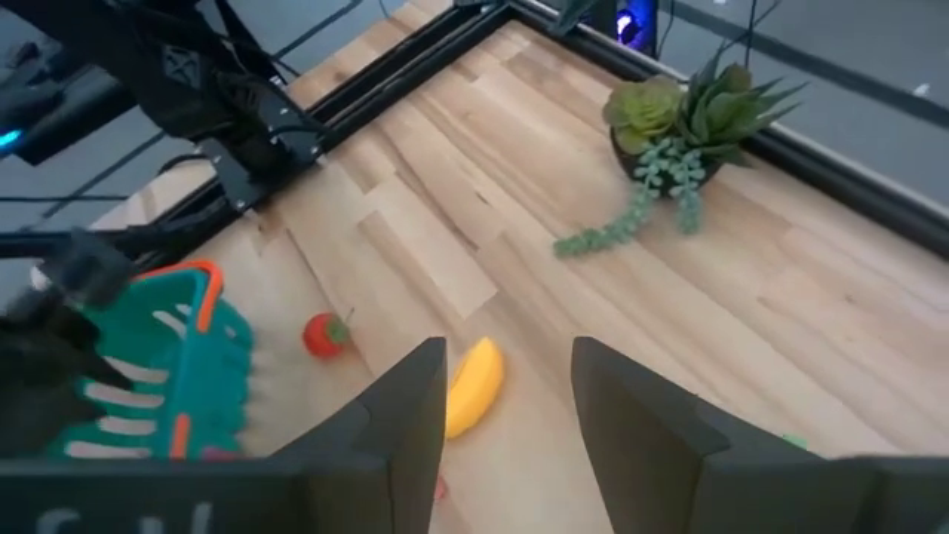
If the leafy plant near [641, 109] tows the banana near [479, 376] behind it, which way is the pair heading in the image, right or left? Answer: right
Facing the camera, which way do I nudge the banana near [479, 376] so it gets nearer the leafy plant near [641, 109], my left or right? Answer: left
